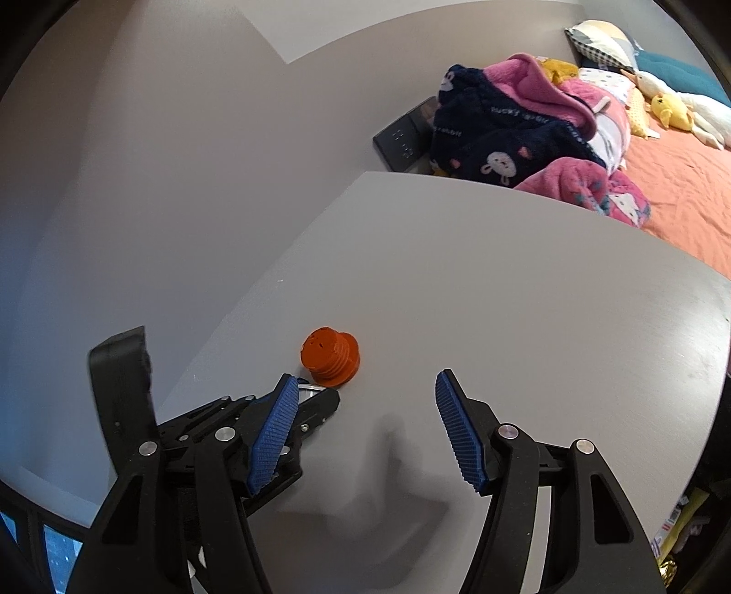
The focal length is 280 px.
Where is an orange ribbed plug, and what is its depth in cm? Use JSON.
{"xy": [331, 355], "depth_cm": 19.4}
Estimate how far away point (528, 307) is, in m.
0.168
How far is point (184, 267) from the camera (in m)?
0.323
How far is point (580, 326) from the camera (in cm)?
14.0
